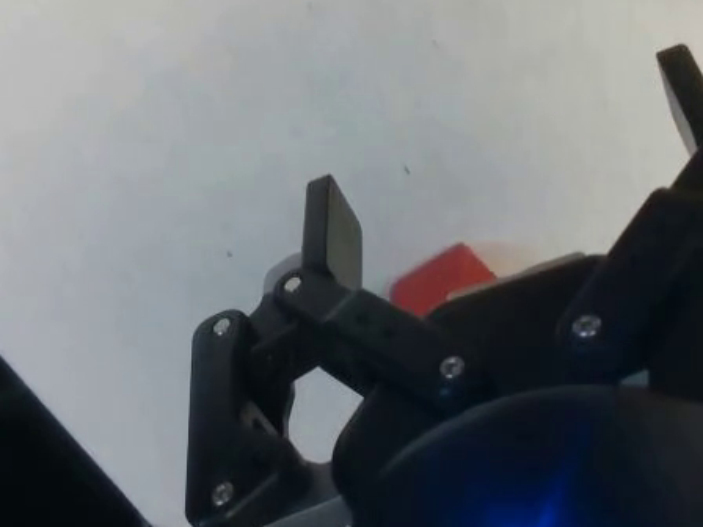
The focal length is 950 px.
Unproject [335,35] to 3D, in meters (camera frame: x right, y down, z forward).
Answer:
(-0.007, -0.102, 0.429)

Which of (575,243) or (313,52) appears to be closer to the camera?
(313,52)

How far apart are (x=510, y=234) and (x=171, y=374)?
23.2 cm

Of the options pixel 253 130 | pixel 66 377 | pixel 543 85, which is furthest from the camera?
pixel 66 377

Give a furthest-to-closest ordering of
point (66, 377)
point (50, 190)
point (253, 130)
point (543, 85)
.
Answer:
point (66, 377) → point (50, 190) → point (253, 130) → point (543, 85)

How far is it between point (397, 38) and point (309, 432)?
282 millimetres

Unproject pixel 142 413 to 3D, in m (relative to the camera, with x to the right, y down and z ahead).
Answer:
(-0.134, 0.096, 0.616)

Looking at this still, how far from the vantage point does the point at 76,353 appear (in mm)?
587

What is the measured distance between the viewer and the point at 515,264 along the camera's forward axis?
50.2 centimetres

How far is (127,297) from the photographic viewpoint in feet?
1.806

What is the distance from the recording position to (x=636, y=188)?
46.3 cm

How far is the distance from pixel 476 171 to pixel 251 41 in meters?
0.124

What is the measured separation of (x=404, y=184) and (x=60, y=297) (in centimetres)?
21.8

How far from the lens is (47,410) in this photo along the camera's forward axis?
0.625 metres

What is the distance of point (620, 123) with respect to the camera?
440 mm

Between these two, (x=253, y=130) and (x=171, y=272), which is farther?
(x=171, y=272)

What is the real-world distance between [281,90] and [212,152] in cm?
5.3

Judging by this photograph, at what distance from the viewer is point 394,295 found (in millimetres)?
509

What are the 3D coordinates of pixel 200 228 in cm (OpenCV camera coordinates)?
(-8.1, -1.9, 51.0)

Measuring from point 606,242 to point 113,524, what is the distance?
1.604 ft

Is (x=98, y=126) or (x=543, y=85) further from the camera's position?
(x=98, y=126)

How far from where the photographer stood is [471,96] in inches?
17.33

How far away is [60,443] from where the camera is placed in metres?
0.688
